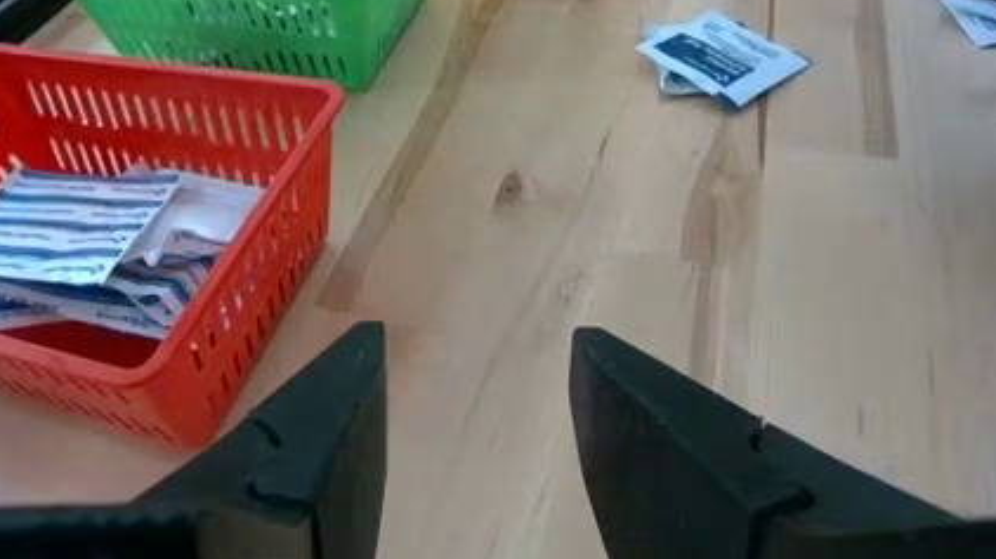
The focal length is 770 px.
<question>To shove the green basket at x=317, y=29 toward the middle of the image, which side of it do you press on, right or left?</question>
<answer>Left.</answer>
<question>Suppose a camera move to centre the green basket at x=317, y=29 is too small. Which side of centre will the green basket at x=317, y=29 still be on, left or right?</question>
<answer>Left.</answer>
